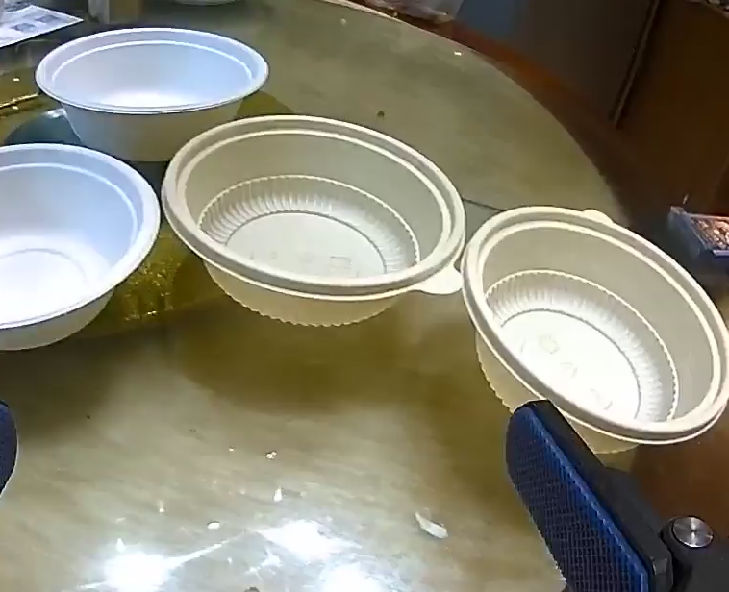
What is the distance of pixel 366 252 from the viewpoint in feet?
1.065

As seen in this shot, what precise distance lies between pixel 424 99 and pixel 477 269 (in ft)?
1.203

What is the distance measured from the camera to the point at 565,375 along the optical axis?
290mm

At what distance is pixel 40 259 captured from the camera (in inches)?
10.49

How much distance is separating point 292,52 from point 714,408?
53.8cm

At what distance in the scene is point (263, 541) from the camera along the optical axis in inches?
9.03

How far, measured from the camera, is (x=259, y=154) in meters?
0.321

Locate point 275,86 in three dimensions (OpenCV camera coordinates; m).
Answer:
(-0.080, -0.195, 0.526)

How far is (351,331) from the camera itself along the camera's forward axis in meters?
0.327

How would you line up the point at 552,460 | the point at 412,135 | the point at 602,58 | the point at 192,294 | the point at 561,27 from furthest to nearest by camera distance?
the point at 602,58 > the point at 561,27 > the point at 412,135 > the point at 192,294 > the point at 552,460

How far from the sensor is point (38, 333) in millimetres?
205

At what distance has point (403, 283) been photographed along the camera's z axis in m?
0.243

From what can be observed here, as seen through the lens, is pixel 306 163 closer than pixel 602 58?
Yes

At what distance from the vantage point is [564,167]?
20.96 inches

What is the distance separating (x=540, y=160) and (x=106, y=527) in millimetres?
473

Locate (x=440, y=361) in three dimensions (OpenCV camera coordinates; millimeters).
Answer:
(42, 36, 325)

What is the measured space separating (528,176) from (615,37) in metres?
1.443

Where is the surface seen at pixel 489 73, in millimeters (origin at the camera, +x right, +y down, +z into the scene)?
(158, -264, 675)

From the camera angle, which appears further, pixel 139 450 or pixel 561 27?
pixel 561 27

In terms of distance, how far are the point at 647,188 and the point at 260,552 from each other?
0.502m

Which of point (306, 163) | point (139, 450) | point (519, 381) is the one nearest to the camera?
point (519, 381)

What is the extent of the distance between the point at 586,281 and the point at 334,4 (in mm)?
619

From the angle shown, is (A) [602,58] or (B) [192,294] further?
(A) [602,58]
